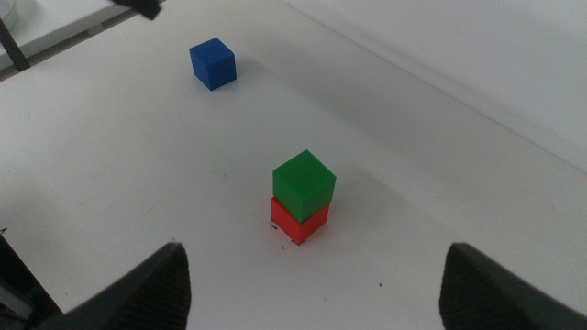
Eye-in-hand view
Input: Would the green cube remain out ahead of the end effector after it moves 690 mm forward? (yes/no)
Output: No.
